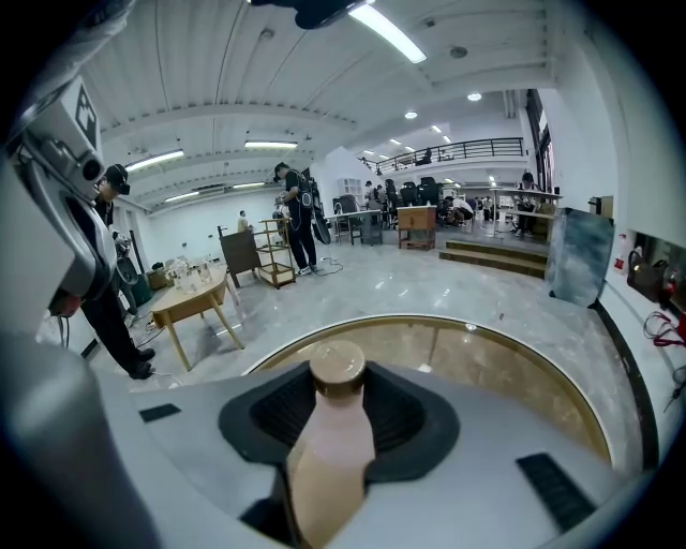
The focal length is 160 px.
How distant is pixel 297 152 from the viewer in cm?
369.7

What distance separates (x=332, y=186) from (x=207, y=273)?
4389 millimetres

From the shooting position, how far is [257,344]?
3.173 ft

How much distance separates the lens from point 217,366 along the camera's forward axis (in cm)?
79.0

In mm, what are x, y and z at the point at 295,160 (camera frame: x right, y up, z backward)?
(-1375, 3484, -3985)

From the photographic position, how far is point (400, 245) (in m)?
2.923

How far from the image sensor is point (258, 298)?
5.424ft

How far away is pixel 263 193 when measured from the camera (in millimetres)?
4636

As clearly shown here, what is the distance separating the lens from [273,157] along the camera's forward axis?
11.178ft

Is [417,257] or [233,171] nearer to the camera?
[417,257]

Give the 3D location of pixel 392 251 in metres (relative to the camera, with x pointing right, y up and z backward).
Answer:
(0.898, 0.517, -2.814)

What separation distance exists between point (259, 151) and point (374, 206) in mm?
3255

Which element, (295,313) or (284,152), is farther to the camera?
(284,152)

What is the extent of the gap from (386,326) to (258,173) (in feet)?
20.015

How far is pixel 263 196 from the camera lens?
15.298 ft

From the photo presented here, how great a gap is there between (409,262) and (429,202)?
1924mm

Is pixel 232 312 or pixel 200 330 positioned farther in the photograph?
pixel 232 312
